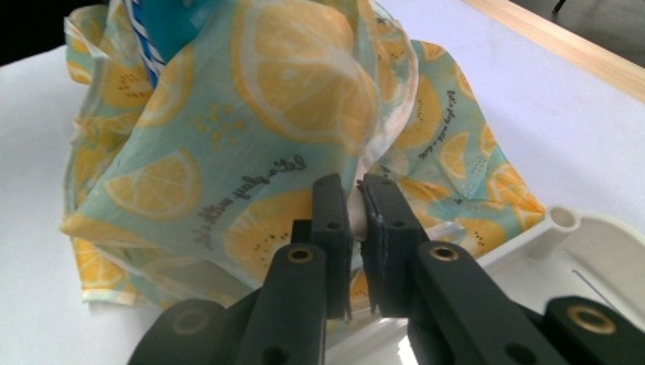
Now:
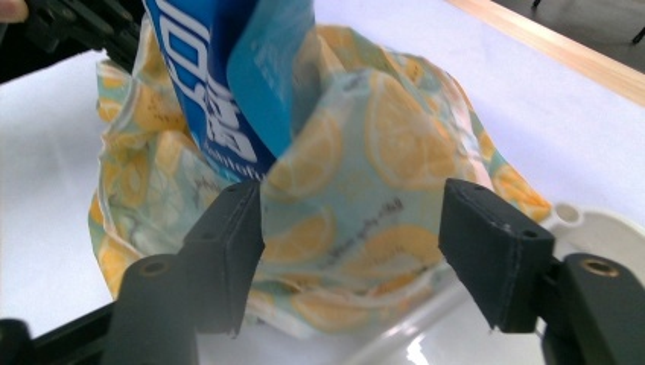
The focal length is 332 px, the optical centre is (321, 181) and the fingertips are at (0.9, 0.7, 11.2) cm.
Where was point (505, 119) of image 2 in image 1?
[508, 118]
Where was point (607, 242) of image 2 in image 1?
[606, 250]
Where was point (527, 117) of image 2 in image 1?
[531, 117]
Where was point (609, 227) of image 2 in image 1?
[608, 234]
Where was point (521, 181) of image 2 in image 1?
[519, 184]
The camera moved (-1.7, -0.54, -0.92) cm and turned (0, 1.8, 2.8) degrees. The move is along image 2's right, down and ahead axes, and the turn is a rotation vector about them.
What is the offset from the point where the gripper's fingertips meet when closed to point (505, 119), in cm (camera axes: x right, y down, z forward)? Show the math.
In image 1: (508, 118)
Lens distortion: small
Without the rotation = (508, 118) rotated by (0, -1.8, -2.8) degrees = (491, 110)
Parallax in x = 491 - 505 = -14 px
Pixels from centre = 491 - 321 = 170 px
Depth = (focal length * move right - pixels from centre * move ahead) / parallax = (332 * (-1.7) - 170 * (-0.92)) / (-14) = (-564.4 - (-156.4)) / (-14) = -408 / (-14) = 29.1 cm
Right of the camera ≈ 16.3 cm
Down from the camera ≈ -5.5 cm
From the fingertips = (right, down, depth) - fingertips = (16.3, -5.5, 29.1) - (0.9, 0.7, 11.2) = (15.4, -6.2, 17.9) cm
Is that point where the fingertips would close? no
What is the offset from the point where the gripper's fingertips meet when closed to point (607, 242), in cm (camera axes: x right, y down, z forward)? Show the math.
In image 1: (606, 250)
Lens distortion: small
Without the rotation = (606, 250) rotated by (0, -1.8, -2.8) degrees = (591, 235)
Parallax in x = 591 - 607 = -16 px
Pixels from centre = 591 - 321 = 270 px
Depth = (focal length * move right - pixels from centre * move ahead) / parallax = (332 * (-1.7) - 270 * (-0.92)) / (-16) = (-564.4 - (-248.4)) / (-16) = -316 / (-16) = 19.8 cm
Right of the camera ≈ 17.2 cm
Down from the camera ≈ 3.7 cm
From the fingertips = (right, down, depth) - fingertips = (17.2, 3.7, 19.8) - (0.9, 0.7, 11.2) = (16.3, 3.0, 8.6) cm
Is that point where the fingertips would close? no
